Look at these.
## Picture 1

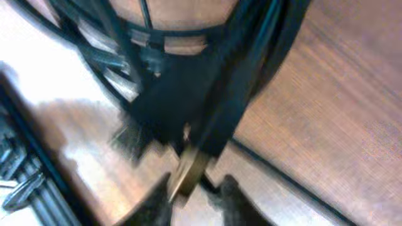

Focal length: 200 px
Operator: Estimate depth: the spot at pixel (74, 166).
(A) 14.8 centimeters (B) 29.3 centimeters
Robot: B
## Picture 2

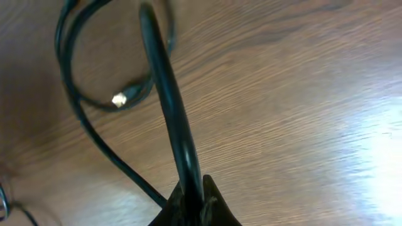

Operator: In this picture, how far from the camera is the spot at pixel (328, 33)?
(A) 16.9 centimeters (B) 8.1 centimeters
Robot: A
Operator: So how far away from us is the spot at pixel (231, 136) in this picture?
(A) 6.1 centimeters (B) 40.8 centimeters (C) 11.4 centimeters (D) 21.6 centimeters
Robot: D
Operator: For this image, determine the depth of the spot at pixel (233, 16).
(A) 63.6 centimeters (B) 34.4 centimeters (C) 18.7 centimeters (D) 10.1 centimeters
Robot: C
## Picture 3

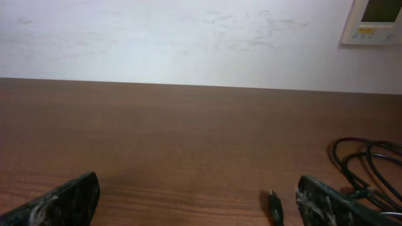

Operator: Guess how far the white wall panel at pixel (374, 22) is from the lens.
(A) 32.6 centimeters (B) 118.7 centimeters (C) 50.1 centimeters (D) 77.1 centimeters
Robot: C
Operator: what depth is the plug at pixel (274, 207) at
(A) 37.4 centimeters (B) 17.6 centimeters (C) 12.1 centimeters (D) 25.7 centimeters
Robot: D
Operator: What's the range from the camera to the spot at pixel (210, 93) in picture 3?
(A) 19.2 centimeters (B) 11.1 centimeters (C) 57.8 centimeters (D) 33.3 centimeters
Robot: C
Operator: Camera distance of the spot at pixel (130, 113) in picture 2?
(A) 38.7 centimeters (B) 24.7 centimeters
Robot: B
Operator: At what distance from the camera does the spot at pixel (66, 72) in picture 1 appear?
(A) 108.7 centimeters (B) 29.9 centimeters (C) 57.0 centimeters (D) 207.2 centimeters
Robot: B
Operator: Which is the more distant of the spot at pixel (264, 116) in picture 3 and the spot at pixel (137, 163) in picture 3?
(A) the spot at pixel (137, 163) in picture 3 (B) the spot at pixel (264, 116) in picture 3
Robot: B
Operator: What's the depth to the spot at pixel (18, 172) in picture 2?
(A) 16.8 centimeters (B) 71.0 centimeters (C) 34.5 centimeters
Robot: C
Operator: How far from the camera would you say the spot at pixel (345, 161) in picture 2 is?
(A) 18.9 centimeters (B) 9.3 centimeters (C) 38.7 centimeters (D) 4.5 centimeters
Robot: A
